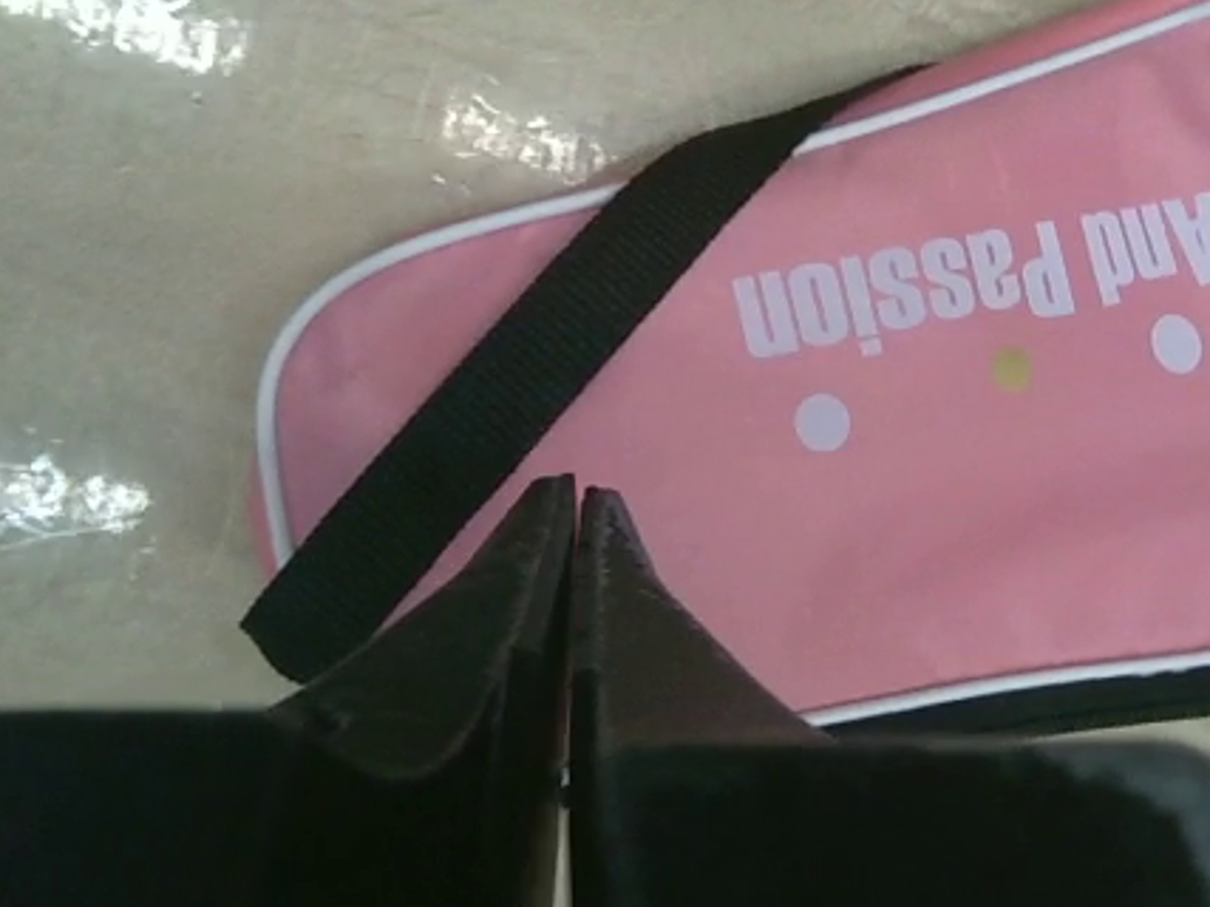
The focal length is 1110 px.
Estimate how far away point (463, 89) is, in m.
0.213
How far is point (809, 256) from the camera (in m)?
0.205
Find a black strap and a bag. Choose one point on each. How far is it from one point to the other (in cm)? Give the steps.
Black strap: pixel (466, 440), depth ≈ 18.2 cm
Bag: pixel (1089, 398), depth ≈ 21.9 cm
Offset across the image ≈ 11.8 cm
Depth offset = 21.9 - 18.2 = 3.7 cm
Total distance = √(offset across the image² + depth offset²) = √(11.8² + 3.7²) = 12.4 cm
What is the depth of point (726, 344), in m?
0.198
